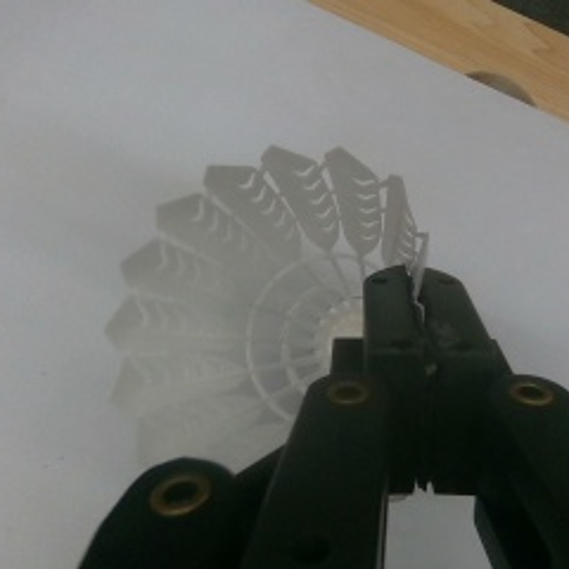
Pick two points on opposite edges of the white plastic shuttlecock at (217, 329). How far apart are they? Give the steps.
Real size ≈ 10.6 cm
Edge pixels: (138, 433), (349, 156)
Size in pixels = sqrt((349 - 138)^2 + (433 - 156)^2) = 348 px
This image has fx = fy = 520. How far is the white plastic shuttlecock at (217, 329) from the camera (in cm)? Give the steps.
Distance = focal length * real size / size in pixels = 520 * 10.6 / 348 = 15.8 cm
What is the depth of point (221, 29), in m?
0.230
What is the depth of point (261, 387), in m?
0.149
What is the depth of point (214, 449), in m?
0.143
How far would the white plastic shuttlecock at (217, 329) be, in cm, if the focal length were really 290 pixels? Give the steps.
Distance = focal length * real size / size in pixels = 290 * 10.6 / 348 = 8.8 cm
